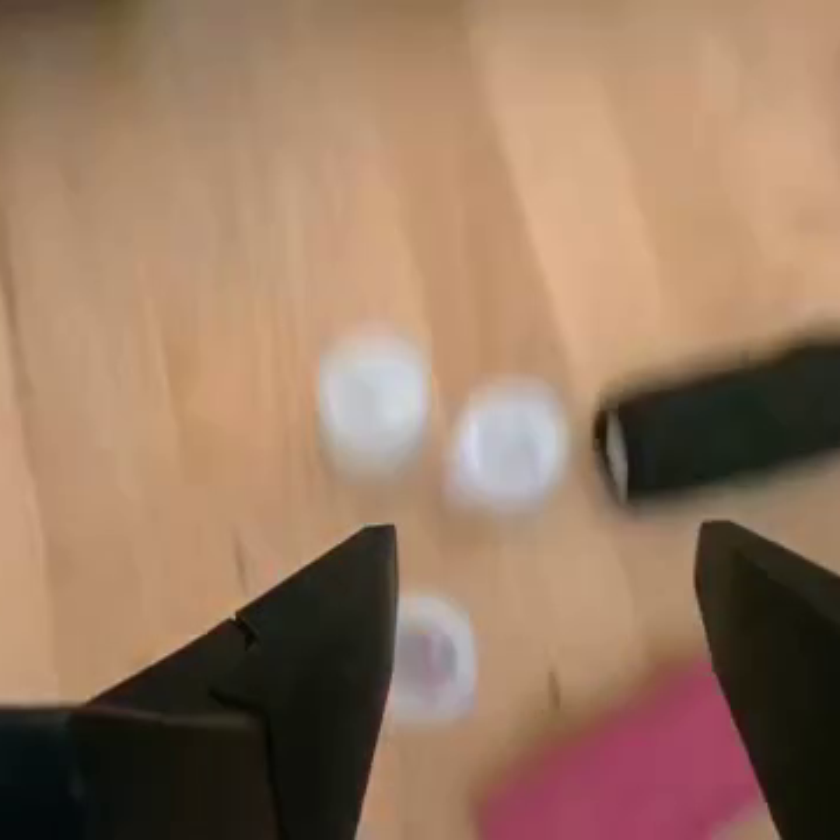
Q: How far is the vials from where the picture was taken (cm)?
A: 26.7cm
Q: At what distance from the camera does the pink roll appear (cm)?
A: 23.7cm
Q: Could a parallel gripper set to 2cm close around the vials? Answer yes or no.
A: no
